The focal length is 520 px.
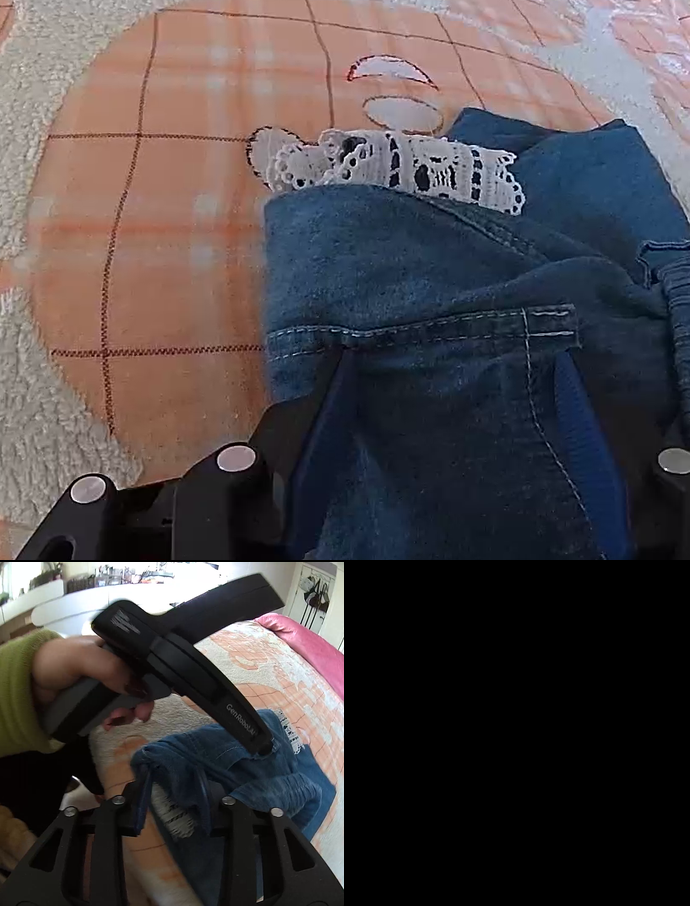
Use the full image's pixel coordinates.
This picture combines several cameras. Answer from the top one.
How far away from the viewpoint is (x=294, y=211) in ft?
0.437

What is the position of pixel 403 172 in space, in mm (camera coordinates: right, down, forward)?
(16, -30, 143)

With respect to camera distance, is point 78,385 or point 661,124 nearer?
point 78,385

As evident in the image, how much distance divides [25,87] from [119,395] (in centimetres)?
12.9

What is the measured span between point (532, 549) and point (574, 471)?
0.76 inches

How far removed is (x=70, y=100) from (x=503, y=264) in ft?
0.541

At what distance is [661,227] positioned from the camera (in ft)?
0.621

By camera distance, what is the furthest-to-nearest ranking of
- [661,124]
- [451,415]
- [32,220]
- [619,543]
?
[661,124] → [32,220] → [451,415] → [619,543]

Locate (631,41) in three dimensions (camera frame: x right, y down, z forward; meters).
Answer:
(0.221, -0.190, 0.334)

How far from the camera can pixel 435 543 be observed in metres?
0.094

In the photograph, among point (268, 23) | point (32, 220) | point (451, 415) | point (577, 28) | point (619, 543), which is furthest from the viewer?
point (577, 28)

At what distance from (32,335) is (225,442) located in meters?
0.062

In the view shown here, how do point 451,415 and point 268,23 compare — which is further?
point 268,23

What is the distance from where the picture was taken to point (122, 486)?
11.3 cm

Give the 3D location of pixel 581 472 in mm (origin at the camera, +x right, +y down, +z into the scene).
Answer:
(42, 37, 84)

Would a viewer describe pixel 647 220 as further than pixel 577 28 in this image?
No

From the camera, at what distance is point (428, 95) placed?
224 millimetres

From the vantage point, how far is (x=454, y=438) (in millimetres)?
104

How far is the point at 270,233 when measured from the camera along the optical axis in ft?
0.449

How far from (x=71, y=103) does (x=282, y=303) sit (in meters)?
0.124

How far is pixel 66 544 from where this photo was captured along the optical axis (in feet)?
0.203

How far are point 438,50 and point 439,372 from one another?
0.195 m

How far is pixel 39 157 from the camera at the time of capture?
0.155m
